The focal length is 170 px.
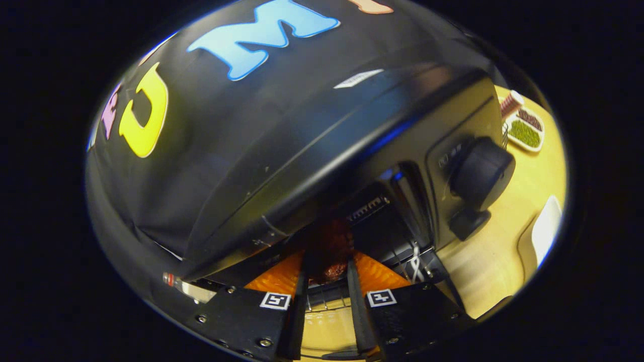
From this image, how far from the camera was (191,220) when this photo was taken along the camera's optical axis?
40.0 centimetres

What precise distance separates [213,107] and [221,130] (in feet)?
0.24

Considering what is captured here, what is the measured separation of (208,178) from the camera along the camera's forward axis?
0.37m

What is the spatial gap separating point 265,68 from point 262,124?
0.519ft

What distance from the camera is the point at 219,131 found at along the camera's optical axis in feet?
1.02

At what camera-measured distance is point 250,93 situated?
0.916ft

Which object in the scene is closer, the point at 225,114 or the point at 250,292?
the point at 250,292

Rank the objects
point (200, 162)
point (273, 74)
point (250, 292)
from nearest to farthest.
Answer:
point (250, 292), point (273, 74), point (200, 162)

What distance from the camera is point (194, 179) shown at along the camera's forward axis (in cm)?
36.0

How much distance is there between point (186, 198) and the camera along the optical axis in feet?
1.24

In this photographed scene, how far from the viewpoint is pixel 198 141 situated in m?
0.31

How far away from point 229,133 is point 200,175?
16.8 centimetres

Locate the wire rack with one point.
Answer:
[326, 300]

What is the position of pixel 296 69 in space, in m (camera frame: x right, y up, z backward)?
(-0.059, 0.291, -0.266)

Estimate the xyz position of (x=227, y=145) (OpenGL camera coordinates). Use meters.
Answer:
(-0.233, 0.109, -0.333)

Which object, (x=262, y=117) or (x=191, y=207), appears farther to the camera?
(x=191, y=207)

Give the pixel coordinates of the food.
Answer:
(329, 252)

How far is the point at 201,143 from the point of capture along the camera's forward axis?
0.31m

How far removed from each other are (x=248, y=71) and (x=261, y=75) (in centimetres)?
3.9
